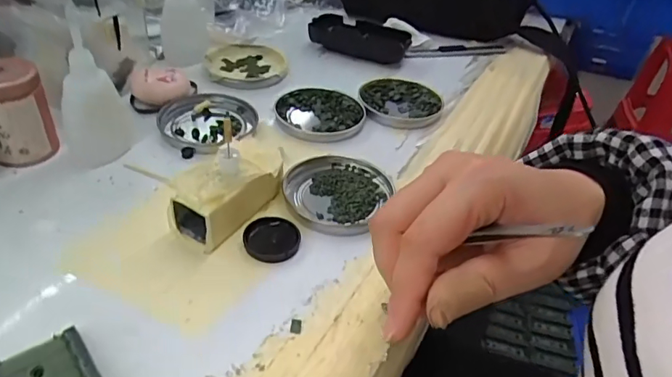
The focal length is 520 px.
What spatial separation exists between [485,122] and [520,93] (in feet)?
0.29

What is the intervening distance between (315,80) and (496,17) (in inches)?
8.98

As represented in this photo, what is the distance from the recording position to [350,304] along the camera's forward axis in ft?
0.99

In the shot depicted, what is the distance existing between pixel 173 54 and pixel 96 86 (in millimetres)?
233

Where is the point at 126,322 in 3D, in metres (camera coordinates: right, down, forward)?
(-0.112, 0.072, 0.277)

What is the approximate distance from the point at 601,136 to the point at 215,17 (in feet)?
1.54

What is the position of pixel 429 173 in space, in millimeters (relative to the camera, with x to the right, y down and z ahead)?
(44, -7, 242)

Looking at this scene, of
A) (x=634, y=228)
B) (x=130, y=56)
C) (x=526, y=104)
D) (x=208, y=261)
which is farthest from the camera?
(x=526, y=104)

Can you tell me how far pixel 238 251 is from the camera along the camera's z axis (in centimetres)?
32.6

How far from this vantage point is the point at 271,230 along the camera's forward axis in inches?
13.29

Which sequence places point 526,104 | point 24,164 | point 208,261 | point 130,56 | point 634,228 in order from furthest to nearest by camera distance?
1. point 526,104
2. point 130,56
3. point 24,164
4. point 208,261
5. point 634,228

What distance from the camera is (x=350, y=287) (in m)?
0.31

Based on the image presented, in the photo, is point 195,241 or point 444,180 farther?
point 195,241

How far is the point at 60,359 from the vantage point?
0.796 feet

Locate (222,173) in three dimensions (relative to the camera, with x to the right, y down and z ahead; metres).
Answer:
(-0.072, -0.009, 0.326)

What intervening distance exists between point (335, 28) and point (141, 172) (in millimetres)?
301

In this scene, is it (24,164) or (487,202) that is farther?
(24,164)

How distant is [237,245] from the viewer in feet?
1.08

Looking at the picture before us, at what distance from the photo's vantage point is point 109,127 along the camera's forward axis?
15.13 inches

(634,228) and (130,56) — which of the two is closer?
(634,228)

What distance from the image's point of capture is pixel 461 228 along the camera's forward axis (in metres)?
0.22

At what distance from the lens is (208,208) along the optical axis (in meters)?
0.31

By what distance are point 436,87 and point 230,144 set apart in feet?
0.90
